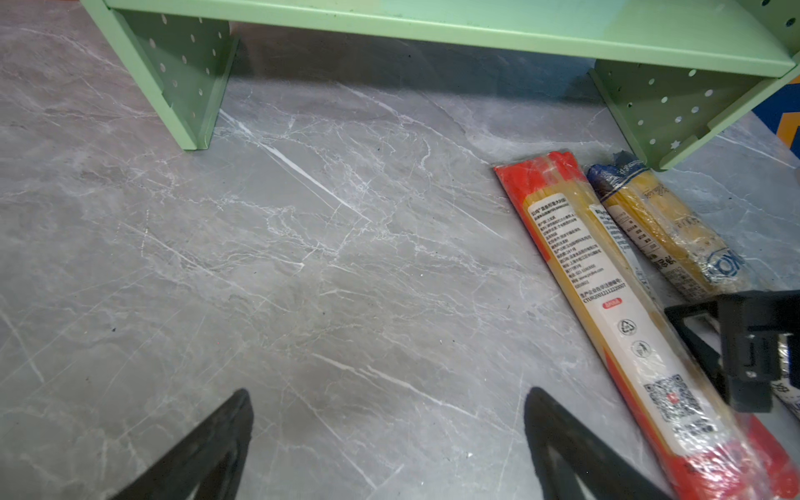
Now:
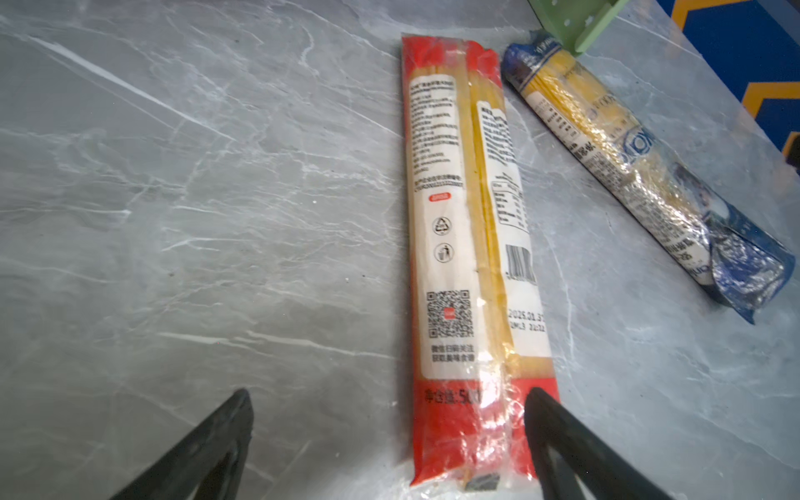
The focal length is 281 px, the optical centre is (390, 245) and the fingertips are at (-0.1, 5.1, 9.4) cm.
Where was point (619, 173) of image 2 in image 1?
[702, 289]
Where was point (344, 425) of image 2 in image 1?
[429, 460]
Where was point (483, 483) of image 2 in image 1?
out of view
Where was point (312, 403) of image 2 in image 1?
[407, 434]
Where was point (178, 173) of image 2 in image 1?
[334, 242]
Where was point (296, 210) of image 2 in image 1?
[408, 280]
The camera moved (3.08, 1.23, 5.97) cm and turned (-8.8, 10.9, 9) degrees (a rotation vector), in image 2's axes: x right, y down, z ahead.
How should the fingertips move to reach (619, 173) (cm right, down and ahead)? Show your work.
Same point in image 1: (702, 289)
Lens distortion: small, but non-square pixels can throw off triangulation
Depth by eye ~ 23.6 cm
Right of the camera ~ 19.4 cm
Down from the camera ~ -5.7 cm
From the fingertips = (right, down, depth) - fingertips = (19.4, -5.7, 23.6) - (-0.1, 5.1, 9.4) = (19.5, -10.8, 14.2) cm
Between the fingers? no
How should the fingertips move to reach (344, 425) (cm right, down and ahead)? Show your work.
Same point in image 1: (429, 460)
Lens distortion: small
Without the rotation = (429, 460) rotated by (8.8, -10.9, -9) degrees = (401, 392)
Parallax in x = 401 - 344 = 57 px
Pixels from centre = 401 - 390 = 11 px
Depth = (focal length * move right - pixels from centre * move ahead) / parallax = (281 * 3.08 - 11 * 5.97) / 57 = (865.48 - 65.67) / 57 = 799.81 / 57 = 14.0 cm
Right of the camera ~ -2.3 cm
Down from the camera ~ 8.4 cm
From the fingertips = (right, down, depth) - fingertips = (-2.3, 8.4, 14.0) - (-0.1, 5.1, 9.4) = (-2.2, 3.3, 4.6) cm
Between the fingers? no
